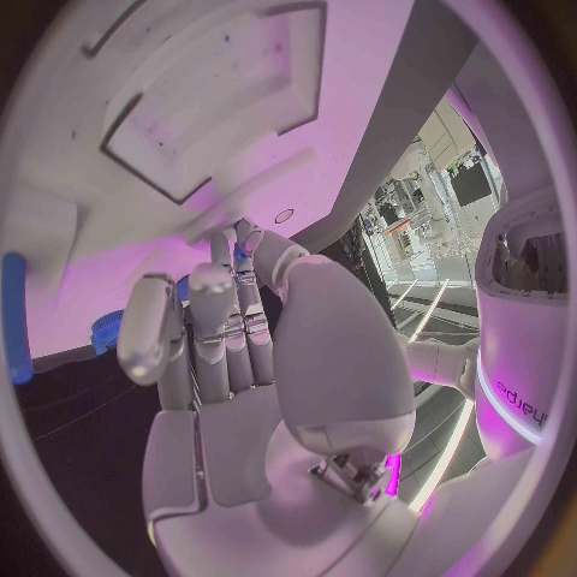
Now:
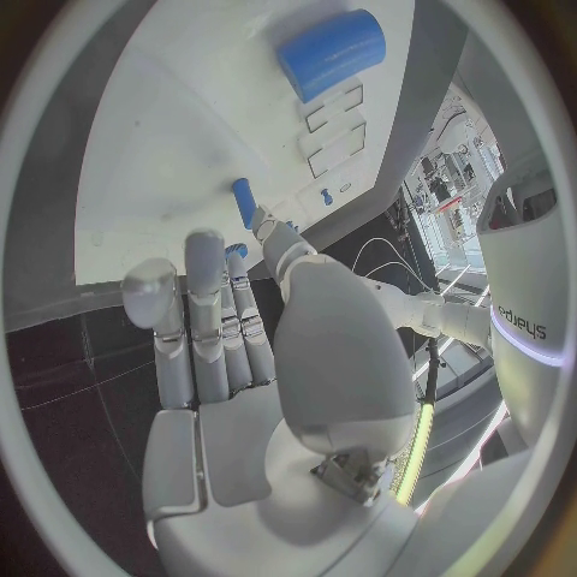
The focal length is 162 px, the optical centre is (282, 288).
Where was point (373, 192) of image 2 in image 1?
[328, 221]
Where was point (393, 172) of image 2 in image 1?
[358, 195]
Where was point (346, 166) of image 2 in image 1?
[285, 178]
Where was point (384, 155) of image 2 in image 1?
[352, 167]
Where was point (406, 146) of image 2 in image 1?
[384, 157]
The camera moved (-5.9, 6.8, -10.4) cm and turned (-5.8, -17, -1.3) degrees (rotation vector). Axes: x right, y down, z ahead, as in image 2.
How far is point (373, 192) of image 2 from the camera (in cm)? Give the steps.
Same point in image 1: (328, 221)
Lens distortion: too large to triangulate
Depth by eye ≈ 35.3 cm
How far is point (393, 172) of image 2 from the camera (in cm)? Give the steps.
Same point in image 1: (358, 195)
Lens distortion: too large to triangulate
Depth by eye ≈ 28.6 cm
